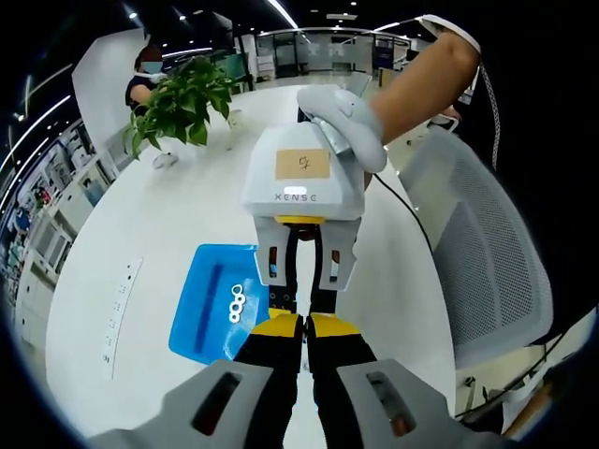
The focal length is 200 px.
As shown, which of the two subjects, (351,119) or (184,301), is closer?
(351,119)

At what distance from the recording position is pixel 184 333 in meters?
0.201

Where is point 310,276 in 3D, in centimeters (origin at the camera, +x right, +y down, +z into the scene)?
(0.9, 7.5, 28.7)

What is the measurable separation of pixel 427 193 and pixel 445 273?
175 millimetres

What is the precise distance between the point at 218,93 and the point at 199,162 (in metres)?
0.235

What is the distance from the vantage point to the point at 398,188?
1.323ft

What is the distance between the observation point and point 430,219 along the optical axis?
1.148ft

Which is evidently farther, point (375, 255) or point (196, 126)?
point (196, 126)

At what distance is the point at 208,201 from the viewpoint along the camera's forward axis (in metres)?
0.422

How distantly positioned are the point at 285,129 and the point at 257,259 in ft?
0.362

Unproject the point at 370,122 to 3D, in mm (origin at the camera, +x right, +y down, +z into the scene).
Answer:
(32, -51, 84)

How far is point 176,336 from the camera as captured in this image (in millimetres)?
184

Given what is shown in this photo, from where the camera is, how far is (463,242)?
0.857ft

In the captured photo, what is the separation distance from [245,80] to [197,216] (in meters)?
1.645

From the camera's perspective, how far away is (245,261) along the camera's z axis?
286 millimetres

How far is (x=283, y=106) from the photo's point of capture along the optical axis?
35.33 inches

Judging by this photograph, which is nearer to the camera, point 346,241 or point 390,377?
point 390,377
